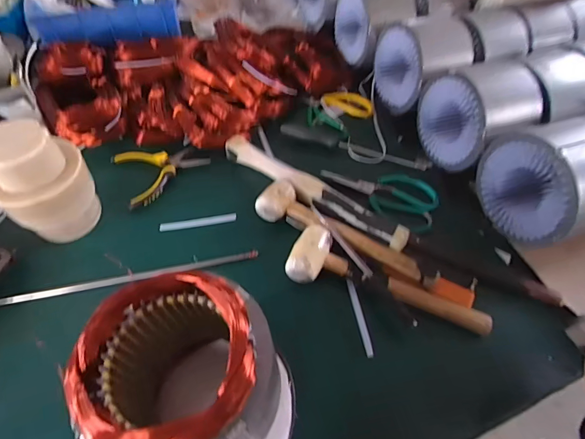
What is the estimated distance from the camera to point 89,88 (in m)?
0.71

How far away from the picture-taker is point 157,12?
82.1 centimetres

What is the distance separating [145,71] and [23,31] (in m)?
0.38

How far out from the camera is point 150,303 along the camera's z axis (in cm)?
33.0

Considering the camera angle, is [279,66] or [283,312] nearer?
[283,312]

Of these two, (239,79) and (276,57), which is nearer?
(239,79)

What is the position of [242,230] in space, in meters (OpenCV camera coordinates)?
(-0.073, 0.016, 0.554)

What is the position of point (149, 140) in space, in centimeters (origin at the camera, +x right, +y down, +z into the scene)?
(-24.9, -13.7, 65.9)

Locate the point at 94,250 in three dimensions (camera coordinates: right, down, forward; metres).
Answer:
(-0.276, 0.043, 0.529)

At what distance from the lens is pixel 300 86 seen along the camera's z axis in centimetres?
72.2

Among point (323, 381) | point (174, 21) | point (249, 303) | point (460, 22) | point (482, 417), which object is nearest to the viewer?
point (249, 303)

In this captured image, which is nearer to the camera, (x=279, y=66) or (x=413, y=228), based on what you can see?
(x=413, y=228)

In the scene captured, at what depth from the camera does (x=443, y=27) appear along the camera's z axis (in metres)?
0.76

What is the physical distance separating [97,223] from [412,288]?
45.1 cm

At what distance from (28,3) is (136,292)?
806mm

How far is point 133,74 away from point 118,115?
0.08 metres

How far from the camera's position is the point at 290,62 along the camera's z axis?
2.441 feet

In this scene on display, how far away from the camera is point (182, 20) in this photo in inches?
35.16

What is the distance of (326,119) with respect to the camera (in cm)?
71.0

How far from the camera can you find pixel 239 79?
68.1cm

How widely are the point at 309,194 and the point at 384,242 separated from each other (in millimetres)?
129

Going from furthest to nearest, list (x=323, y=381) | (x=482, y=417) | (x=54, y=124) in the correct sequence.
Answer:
(x=54, y=124), (x=323, y=381), (x=482, y=417)

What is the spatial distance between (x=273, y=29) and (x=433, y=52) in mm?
356
